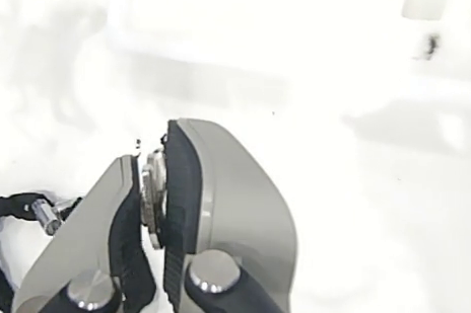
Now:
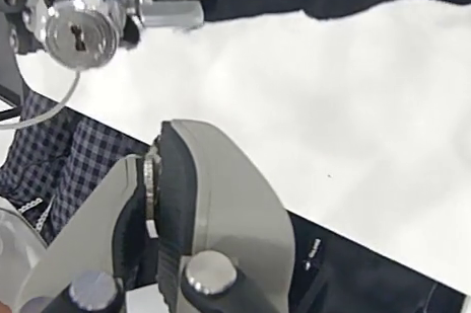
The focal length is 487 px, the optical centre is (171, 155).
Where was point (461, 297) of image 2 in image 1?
out of view
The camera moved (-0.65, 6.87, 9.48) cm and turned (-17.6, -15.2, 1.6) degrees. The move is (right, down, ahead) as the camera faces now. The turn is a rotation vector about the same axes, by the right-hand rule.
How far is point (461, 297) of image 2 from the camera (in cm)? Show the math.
In image 1: out of view, so can't triangulate
Depth by eye ≈ 65.5 cm
